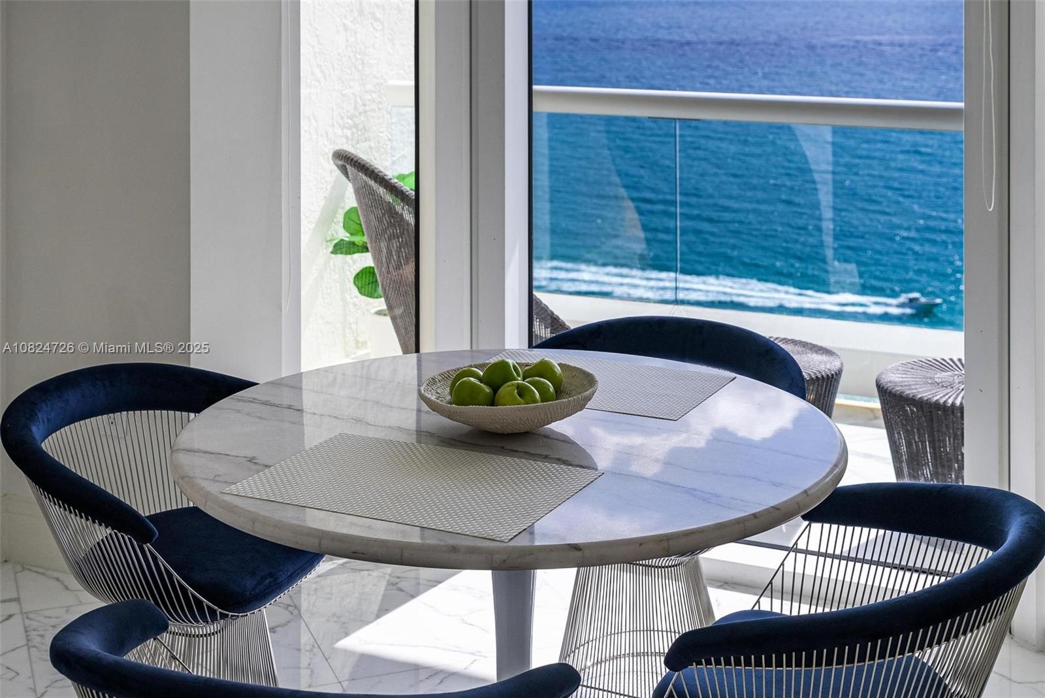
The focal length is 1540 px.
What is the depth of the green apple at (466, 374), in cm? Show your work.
Edge pixels: (449, 386), (482, 372)
True size ≈ 6.6 cm
Size in pixels = √((482 − 449)² + (386 − 372)²) = 36 px
Distance = focal length × true size / size in pixels = 1540 × 6.6 / 36 = 282.3 cm
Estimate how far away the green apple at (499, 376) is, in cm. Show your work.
Edge pixels: (483, 382), (517, 365)
True size ≈ 7.0 cm
Size in pixels = √((517 − 483)² + (382 − 365)²) = 38 px
Distance = focal length × true size / size in pixels = 1540 × 7.0 / 38 = 283.7 cm
